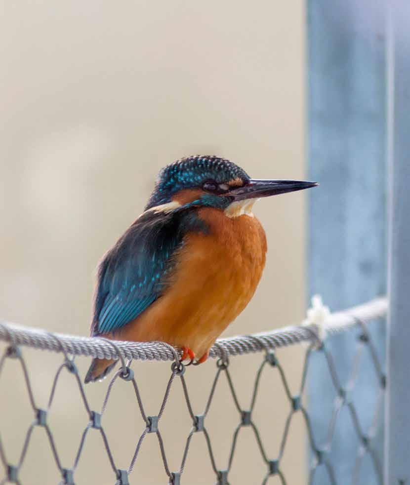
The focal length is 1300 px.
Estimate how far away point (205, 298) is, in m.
0.590
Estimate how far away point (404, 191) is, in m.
0.649
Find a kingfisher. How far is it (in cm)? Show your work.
Position in the image: (185, 260)
Endpoints: (87, 382), (247, 175)
Apparent span = sqrt((247 - 87)^2 + (382 - 175)^2) = 262 px
Physical span ≈ 12.0 cm
Distance = focal length * physical span / apparent span = 1300 * 12.0 / 262 = 59.5 cm
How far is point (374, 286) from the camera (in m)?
0.784
